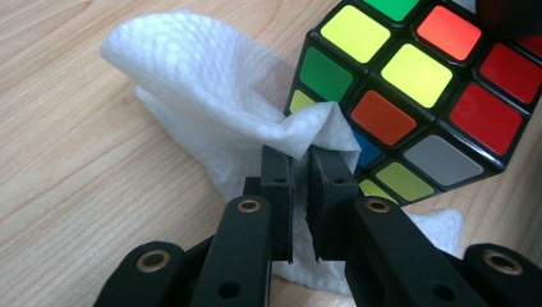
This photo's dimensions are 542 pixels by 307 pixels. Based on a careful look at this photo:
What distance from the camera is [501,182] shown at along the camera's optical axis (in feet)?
0.40

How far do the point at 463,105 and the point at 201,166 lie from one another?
0.293 feet

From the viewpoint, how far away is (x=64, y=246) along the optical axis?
0.10 meters

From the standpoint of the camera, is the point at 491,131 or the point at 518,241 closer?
the point at 491,131

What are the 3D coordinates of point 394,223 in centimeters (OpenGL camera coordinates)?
(2.5, -1.4, -5.6)

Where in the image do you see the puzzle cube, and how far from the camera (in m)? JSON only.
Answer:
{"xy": [410, 90], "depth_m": 0.070}

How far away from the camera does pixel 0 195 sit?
3.96 inches

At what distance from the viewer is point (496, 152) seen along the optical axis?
65 mm

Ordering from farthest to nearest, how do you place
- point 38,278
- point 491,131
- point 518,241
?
point 518,241, point 38,278, point 491,131

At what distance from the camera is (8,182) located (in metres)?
0.10

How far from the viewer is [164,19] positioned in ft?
0.23

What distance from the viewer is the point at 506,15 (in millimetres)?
68

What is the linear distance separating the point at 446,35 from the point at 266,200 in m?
0.07

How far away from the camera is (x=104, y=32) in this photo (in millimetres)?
131

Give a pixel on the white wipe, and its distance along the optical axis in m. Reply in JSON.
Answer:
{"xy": [219, 108], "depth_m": 0.074}

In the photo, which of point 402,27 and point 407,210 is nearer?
point 402,27

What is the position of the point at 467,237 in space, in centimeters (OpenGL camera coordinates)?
(8.0, -3.4, -11.2)

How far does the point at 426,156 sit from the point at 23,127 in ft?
0.48

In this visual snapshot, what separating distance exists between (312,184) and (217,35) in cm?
5.1
